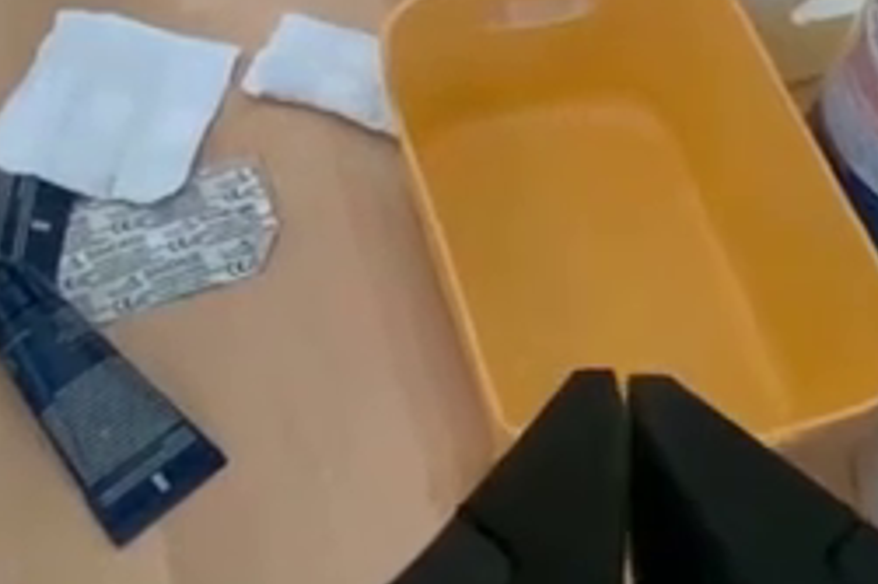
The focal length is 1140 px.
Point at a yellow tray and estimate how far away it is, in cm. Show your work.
Location: (652, 250)
Endpoints: (443, 271), (816, 151)
Span in the image = √((816 − 443)² + (271 − 151)²) = 392 px
Physical span ≈ 15.2 cm
Depth = focal length × physical span / span in the image = 1140 × 15.2 / 392 = 44.2 cm
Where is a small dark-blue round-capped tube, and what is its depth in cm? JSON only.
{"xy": [131, 445], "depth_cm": 39.1}
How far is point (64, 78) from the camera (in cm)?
47.7
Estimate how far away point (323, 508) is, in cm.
39.9
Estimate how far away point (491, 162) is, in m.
0.484
